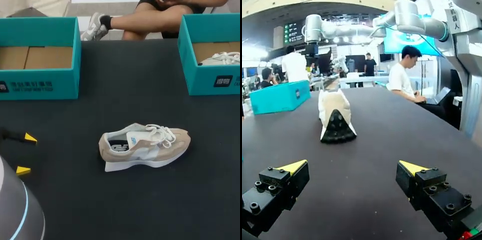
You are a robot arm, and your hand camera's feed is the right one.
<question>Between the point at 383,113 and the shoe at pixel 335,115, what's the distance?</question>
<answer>266 mm</answer>
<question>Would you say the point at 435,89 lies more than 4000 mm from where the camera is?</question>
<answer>No</answer>
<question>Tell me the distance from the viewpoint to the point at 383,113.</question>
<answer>494 mm</answer>
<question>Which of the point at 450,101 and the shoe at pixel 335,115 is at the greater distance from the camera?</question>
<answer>The point at 450,101</answer>
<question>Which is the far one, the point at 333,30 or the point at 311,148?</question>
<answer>The point at 333,30</answer>
